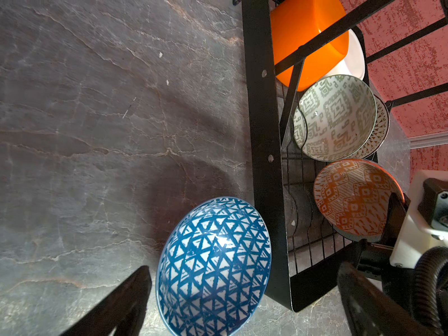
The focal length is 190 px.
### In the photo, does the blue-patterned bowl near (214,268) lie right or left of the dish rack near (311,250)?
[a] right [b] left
b

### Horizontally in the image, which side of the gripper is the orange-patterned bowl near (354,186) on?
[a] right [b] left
a

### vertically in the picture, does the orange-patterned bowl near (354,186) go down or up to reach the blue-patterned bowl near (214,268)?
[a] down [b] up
a

